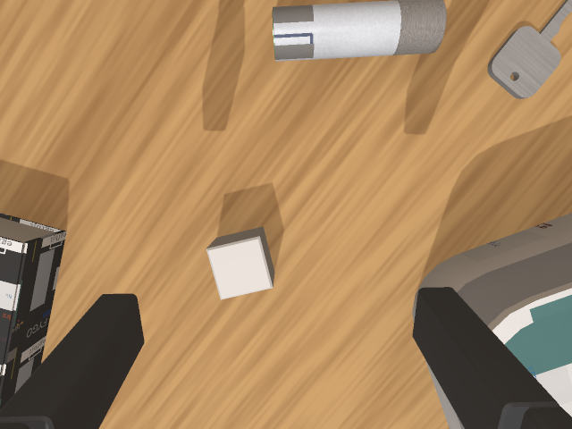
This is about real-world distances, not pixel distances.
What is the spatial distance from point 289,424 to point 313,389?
0.03 m

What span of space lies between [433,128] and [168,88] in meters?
0.13

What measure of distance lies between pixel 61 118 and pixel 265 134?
0.10m

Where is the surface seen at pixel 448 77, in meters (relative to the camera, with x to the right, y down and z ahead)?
(0.076, -0.064, 0.164)

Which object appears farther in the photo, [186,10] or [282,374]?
[282,374]

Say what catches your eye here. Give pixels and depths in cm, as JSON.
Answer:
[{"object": "key", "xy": [528, 56], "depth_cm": 15.9}, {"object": "battery", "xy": [357, 29], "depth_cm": 14.2}, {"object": "block", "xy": [241, 263], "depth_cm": 15.3}]

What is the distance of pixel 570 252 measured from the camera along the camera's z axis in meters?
0.14

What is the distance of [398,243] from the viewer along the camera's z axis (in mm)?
176

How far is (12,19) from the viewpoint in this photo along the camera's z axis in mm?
161

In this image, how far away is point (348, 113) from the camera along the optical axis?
167mm

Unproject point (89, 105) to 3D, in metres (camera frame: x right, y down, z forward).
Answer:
(-0.093, -0.052, 0.167)

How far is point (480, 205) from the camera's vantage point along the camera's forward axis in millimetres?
173

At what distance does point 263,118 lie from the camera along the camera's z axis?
6.58 inches

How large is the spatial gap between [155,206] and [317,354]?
0.11 metres

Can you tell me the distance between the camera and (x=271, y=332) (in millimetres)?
184

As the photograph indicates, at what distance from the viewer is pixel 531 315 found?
4.74 inches
